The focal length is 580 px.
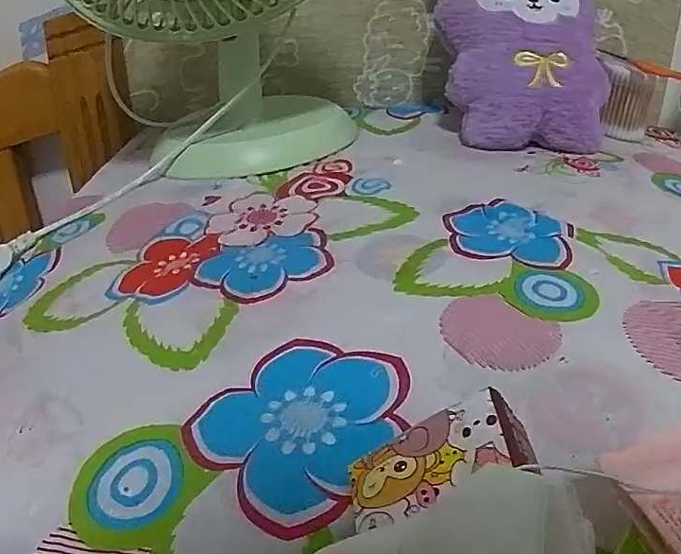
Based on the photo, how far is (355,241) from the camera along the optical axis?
12.67 inches

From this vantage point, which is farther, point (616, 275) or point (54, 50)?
point (54, 50)

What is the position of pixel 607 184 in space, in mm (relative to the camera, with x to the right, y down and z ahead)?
(189, -76, 394)

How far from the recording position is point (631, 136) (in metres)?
0.50

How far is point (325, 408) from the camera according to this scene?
0.693ft

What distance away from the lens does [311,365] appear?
23.3 centimetres

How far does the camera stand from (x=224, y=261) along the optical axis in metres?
0.31

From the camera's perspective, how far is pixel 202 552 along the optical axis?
16.1cm

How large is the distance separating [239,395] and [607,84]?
1.353 ft

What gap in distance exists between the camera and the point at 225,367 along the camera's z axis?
23.6cm

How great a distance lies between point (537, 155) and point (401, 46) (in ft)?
0.64

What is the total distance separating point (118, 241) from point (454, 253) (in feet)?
0.67

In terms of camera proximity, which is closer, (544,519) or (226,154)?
(544,519)

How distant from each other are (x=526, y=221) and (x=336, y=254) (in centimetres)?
11.5

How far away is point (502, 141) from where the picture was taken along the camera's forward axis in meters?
0.44

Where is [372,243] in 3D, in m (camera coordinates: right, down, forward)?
(0.017, -0.018, 0.319)

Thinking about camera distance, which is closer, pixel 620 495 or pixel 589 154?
pixel 620 495
